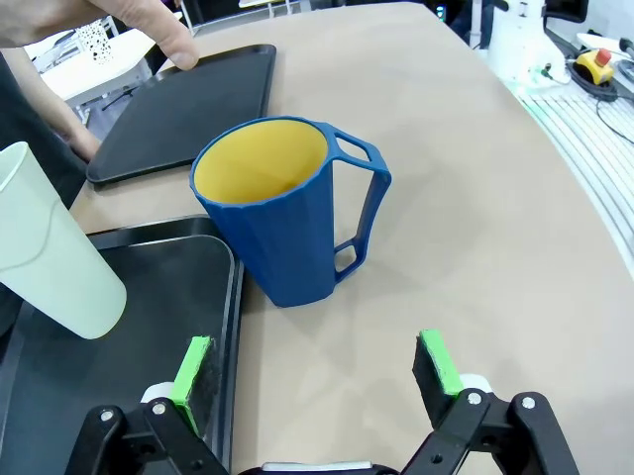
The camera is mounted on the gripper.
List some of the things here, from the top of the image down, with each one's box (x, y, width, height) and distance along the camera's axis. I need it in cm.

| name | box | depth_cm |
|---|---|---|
| black tray | [86, 45, 189, 140] | 47.2 |
| blue mug | [190, 117, 201, 190] | 24.1 |
| black tray | [0, 217, 244, 258] | 28.7 |

